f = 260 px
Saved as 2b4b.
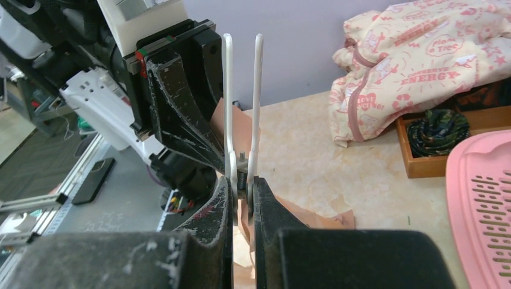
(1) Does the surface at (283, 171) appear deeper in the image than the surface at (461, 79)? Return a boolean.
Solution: true
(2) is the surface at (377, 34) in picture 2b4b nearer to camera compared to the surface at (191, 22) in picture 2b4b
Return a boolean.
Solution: false
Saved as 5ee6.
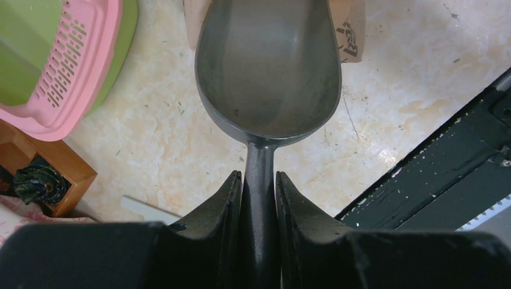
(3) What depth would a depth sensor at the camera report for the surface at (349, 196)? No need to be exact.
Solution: 15 inches
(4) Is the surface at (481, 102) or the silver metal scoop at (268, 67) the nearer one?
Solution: the silver metal scoop at (268, 67)
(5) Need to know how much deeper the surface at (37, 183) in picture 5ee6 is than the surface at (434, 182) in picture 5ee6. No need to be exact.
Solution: 4 inches
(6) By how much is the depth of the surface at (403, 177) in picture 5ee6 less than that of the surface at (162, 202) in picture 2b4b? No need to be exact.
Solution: 10 inches
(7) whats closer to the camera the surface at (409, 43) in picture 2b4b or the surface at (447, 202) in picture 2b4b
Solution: the surface at (447, 202) in picture 2b4b
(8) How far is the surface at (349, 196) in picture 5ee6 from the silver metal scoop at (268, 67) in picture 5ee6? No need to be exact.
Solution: 11 inches
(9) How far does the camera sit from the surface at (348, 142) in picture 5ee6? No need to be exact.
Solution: 14 inches
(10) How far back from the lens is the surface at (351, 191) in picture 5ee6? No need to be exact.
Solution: 15 inches
